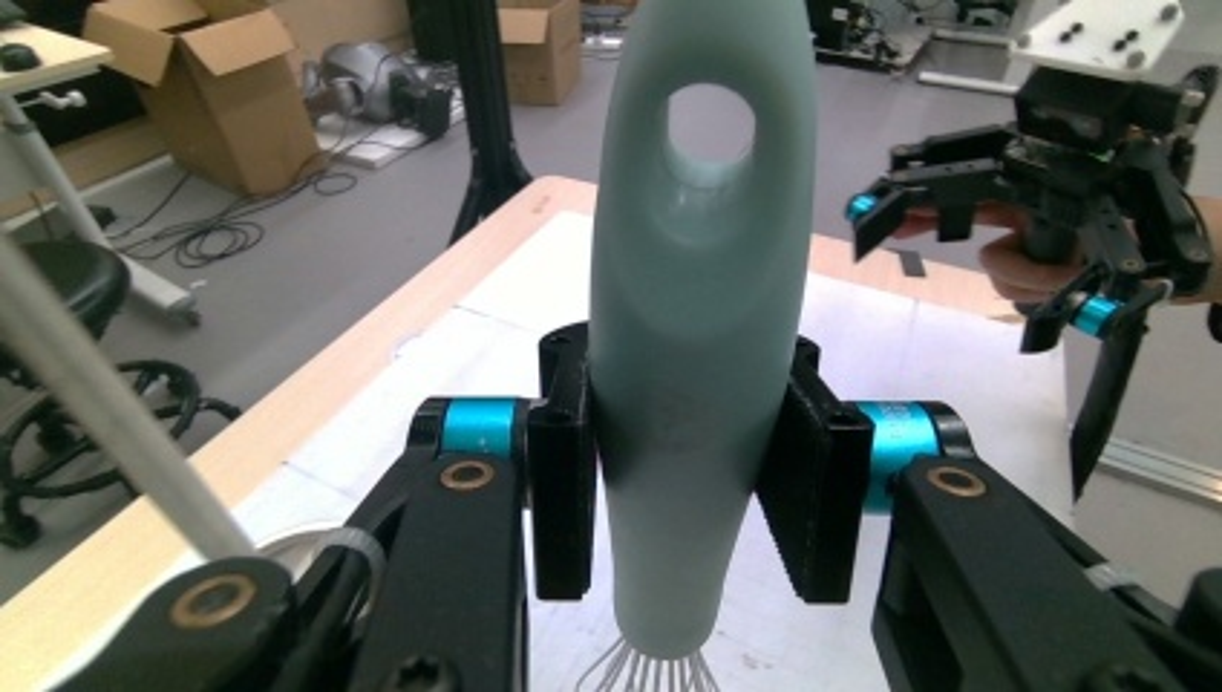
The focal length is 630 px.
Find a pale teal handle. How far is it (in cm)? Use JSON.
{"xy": [701, 223], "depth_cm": 7.2}
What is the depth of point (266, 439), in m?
0.474
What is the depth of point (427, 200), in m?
2.003
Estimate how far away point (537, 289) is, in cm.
59.8
